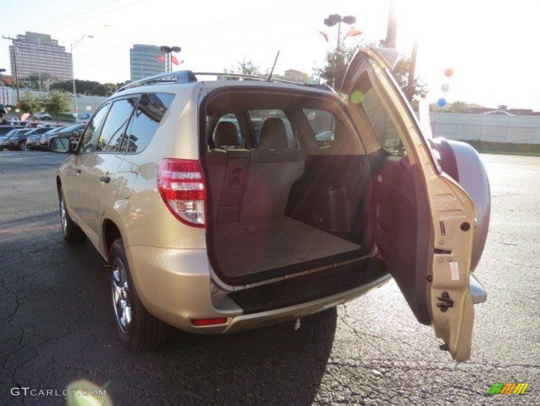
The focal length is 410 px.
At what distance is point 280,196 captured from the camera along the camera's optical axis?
428 centimetres

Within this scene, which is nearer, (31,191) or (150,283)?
(150,283)

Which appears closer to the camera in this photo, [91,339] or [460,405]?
[460,405]

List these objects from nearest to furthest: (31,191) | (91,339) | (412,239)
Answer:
(412,239), (91,339), (31,191)

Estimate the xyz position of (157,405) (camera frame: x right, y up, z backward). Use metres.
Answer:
(-0.63, -1.13, -2.28)

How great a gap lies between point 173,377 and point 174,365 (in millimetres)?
122

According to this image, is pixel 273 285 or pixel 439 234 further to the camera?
pixel 273 285

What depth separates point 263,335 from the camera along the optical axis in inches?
119

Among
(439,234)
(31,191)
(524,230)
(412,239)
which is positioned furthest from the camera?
(31,191)

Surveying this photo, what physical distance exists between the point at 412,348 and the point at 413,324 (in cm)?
38

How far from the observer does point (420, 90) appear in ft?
66.0

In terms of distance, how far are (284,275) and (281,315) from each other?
30 centimetres

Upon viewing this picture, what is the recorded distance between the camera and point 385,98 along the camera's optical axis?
7.13 feet

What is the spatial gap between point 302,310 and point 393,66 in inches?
60.1

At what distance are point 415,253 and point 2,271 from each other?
408 cm

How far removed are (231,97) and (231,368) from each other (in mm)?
1985

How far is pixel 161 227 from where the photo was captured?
89.6 inches

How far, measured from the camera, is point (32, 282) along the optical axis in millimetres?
3932

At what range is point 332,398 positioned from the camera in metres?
2.36

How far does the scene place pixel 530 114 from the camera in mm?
59459

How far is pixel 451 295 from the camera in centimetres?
207

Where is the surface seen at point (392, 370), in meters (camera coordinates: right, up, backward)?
(0.80, -1.09, -2.64)

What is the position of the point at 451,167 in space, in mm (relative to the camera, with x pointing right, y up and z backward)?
(1179, 231, -2633)
